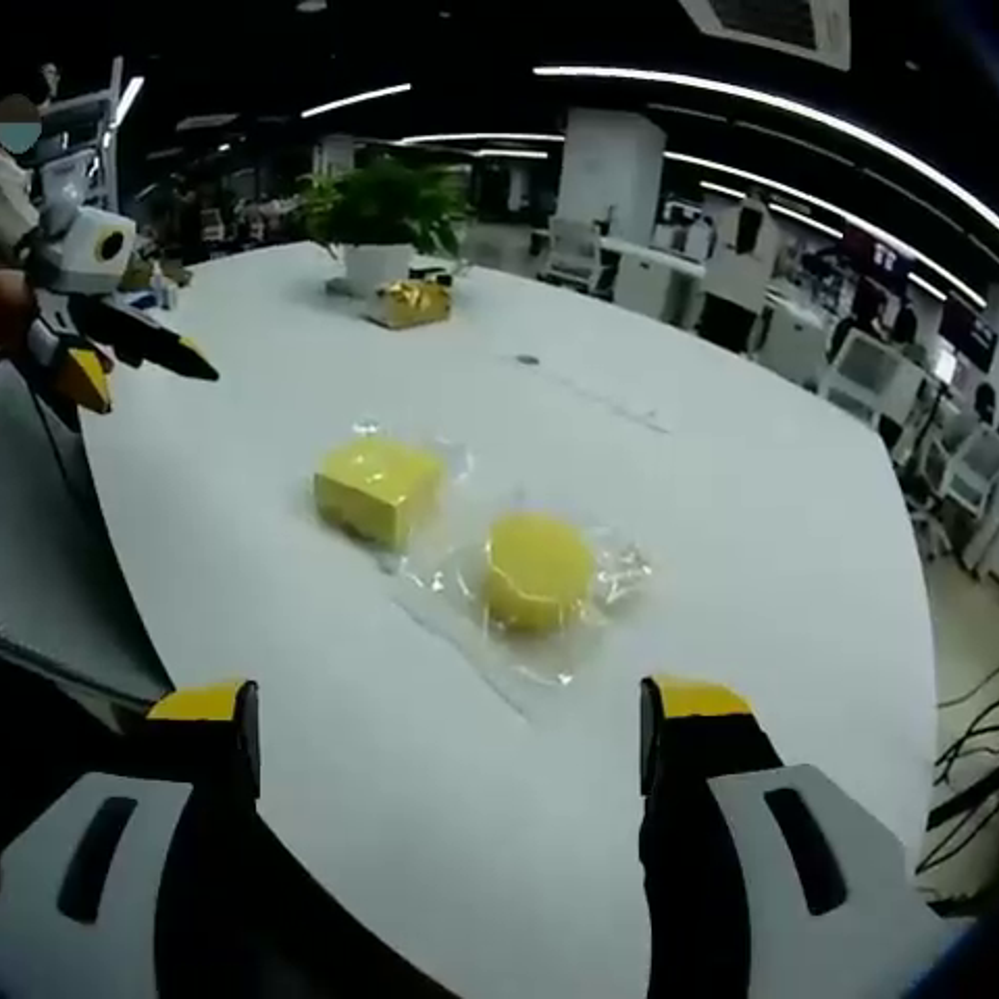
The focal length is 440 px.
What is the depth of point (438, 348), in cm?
66.4
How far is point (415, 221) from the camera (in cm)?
74.9
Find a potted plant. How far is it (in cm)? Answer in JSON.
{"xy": [386, 209], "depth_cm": 72.2}
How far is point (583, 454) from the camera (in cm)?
45.2
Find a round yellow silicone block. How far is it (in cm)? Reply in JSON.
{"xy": [538, 577], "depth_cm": 27.4}
